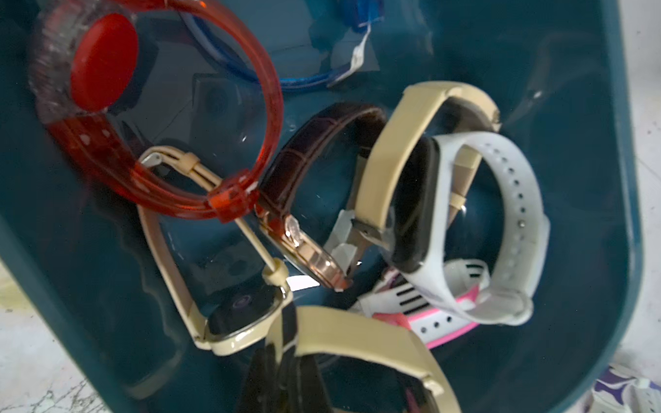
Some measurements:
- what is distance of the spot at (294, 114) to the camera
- About 13.7 centimetres.
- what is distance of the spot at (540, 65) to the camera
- About 12.0 centimetres.
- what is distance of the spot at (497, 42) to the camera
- About 12.8 centimetres.
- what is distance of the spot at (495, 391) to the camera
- About 14.6 centimetres.
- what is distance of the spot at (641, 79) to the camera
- About 20.1 centimetres.
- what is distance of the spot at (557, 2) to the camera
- About 10.6 centimetres.
